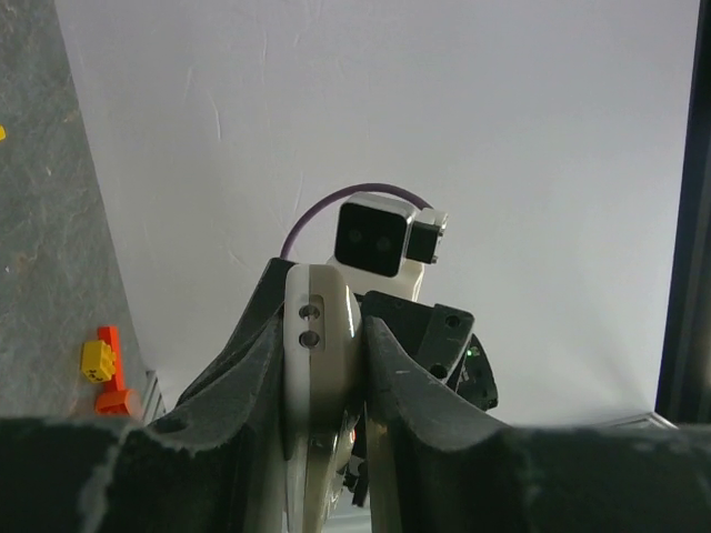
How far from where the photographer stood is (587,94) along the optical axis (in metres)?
0.756

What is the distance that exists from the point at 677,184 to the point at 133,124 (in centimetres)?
87.4

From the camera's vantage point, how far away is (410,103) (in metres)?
0.708

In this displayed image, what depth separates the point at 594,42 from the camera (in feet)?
2.406

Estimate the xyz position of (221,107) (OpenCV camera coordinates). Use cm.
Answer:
(-18.6, -22.0, 65.5)

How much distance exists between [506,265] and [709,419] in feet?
6.858

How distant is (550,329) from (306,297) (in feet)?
2.747

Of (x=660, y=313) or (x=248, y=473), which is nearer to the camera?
(x=248, y=473)

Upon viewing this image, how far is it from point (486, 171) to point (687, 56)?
363mm

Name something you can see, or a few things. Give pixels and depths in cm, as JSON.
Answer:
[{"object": "remote control", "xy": [312, 355], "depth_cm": 11.6}]

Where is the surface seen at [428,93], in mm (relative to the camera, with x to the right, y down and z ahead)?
(106, -253, 708)

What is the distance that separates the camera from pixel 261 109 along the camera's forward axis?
66.7 centimetres

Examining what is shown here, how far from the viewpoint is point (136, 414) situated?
51.7 cm

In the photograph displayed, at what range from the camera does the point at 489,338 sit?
85.2 centimetres

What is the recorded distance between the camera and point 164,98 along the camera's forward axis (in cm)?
63.4

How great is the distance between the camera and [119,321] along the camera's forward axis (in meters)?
0.613

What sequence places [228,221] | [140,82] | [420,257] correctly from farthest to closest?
[228,221]
[140,82]
[420,257]

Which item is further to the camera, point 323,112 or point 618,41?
point 618,41
